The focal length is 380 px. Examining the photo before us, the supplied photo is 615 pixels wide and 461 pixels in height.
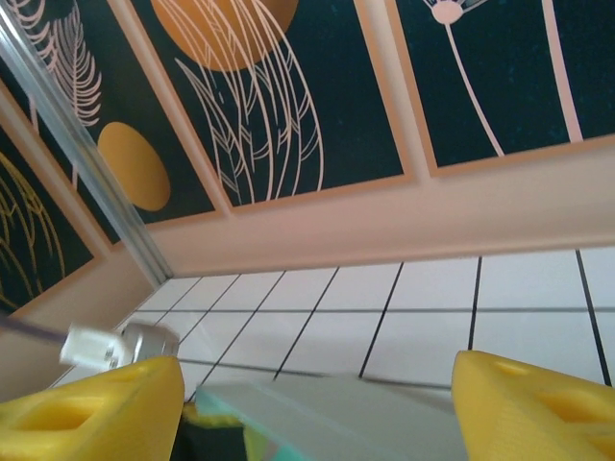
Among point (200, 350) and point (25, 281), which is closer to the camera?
point (200, 350)

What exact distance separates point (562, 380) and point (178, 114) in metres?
0.630

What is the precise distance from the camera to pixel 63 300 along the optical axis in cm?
68.3

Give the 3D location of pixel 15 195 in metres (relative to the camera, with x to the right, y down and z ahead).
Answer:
(-0.499, -0.067, 0.644)

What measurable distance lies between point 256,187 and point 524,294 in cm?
40.5

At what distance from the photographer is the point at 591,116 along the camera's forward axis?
0.378 m

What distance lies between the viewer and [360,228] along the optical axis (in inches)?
22.37

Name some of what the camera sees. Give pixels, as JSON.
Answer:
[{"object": "box", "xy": [356, 419]}]

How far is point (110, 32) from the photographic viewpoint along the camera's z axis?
0.576 meters

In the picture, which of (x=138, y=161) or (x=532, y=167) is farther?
(x=138, y=161)

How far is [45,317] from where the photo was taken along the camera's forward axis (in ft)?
2.148

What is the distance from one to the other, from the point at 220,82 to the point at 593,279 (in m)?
0.514

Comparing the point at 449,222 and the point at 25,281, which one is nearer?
the point at 449,222

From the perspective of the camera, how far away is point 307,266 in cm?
63.1

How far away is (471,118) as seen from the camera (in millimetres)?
426

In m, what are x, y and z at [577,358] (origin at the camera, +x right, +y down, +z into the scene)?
(0.222, 0.102, 0.308)

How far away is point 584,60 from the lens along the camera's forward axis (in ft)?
1.175

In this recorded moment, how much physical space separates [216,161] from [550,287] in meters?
0.494
